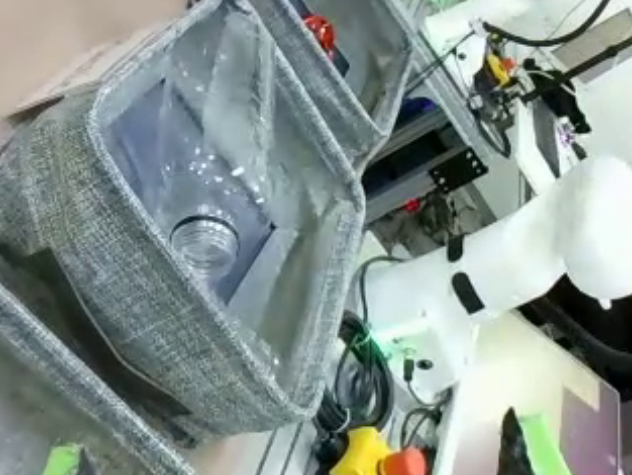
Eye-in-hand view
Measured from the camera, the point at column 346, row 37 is 91.3cm away.
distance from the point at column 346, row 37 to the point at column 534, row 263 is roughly 36.7cm
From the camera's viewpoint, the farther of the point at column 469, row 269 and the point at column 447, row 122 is the point at column 447, row 122.
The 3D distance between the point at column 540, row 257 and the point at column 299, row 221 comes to 37.0cm.
